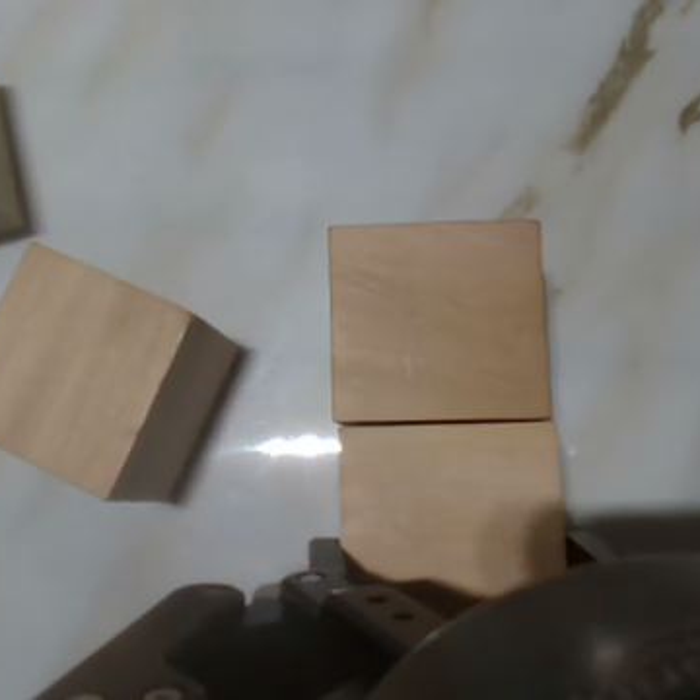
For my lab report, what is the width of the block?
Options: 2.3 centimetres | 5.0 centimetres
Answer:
5.0 centimetres
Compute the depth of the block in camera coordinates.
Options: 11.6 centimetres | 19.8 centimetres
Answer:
19.8 centimetres
